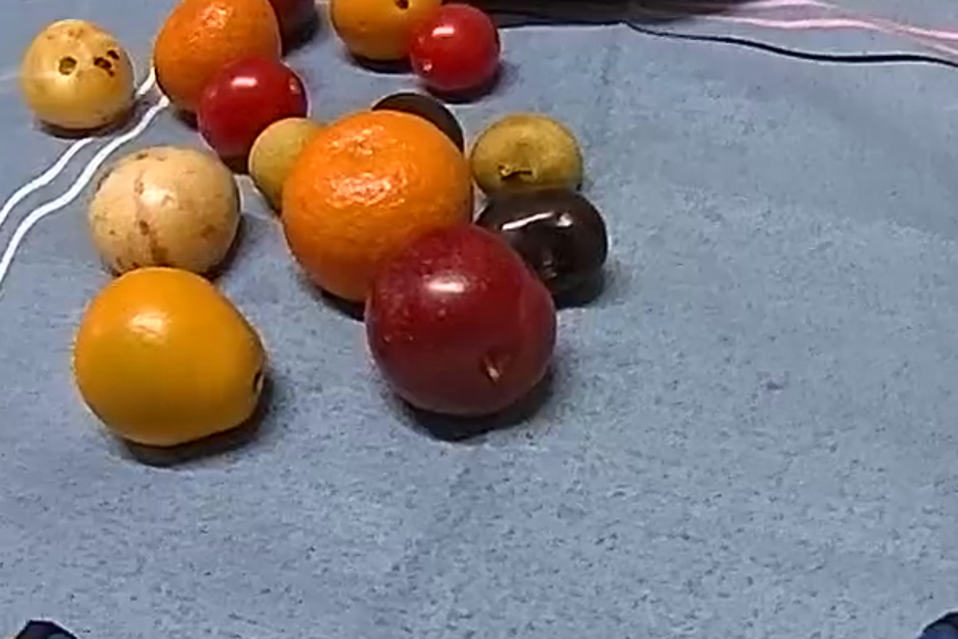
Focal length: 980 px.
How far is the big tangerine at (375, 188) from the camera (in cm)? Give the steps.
Actual size ≈ 4.6 cm
Edge pixels: (290, 253), (448, 133)
Apparent size = √((448 - 290)² + (253 - 133)²) = 198 px
Distance from the camera = focal length · actual size / apparent size = 980 · 4.6 / 198 = 22.8 cm
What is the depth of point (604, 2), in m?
0.348
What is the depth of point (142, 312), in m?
0.192
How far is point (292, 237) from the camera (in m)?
0.224
